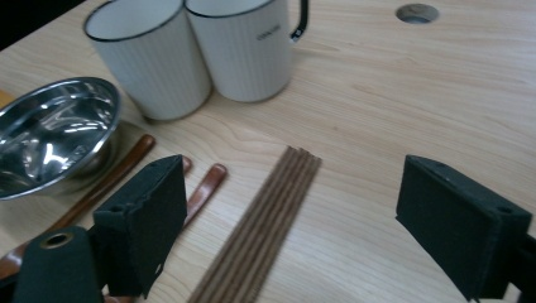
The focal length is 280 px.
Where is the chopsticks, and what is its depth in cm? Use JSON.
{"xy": [266, 221], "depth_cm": 20.1}
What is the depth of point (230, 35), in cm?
21.7
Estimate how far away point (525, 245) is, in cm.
6.3
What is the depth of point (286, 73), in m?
0.277
